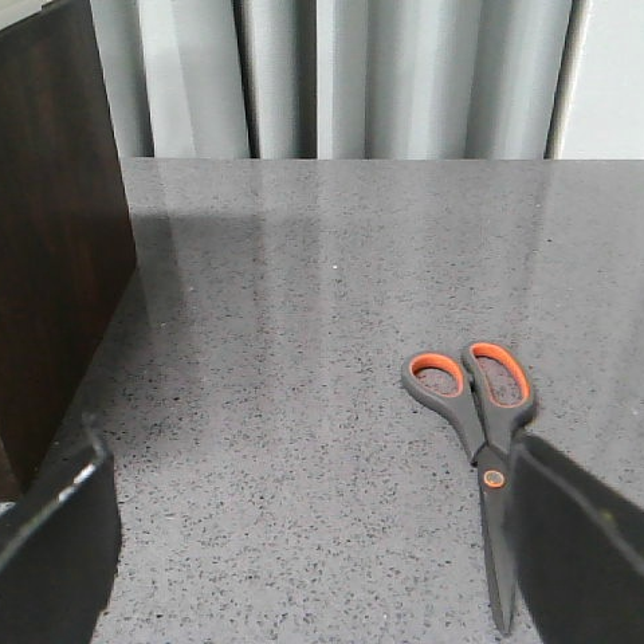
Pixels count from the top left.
Compared with the fingertips, the scissors sits off to the side by 10.2 centimetres right.
The approach-axis offset between the TCP and the scissors is 22.6 centimetres.
